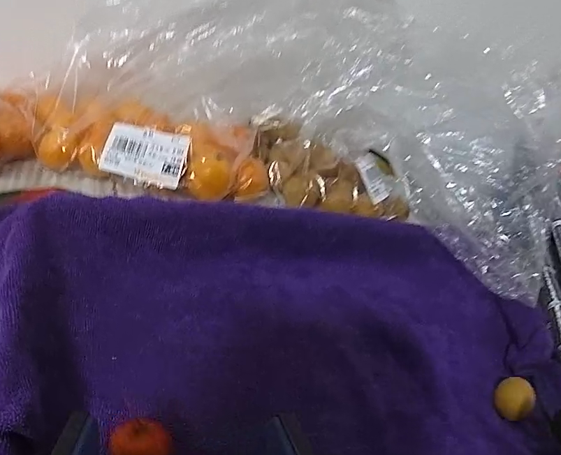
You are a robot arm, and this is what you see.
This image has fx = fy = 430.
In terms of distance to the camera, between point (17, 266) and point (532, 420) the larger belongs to point (532, 420).
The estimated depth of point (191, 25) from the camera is 30.5 cm.
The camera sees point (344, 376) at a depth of 21.0 cm.
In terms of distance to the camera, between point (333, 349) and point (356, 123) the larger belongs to point (356, 123).
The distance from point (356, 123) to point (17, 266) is 25.6 cm.
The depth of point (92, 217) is 20.2 cm.
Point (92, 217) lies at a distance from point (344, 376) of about 15.2 cm.
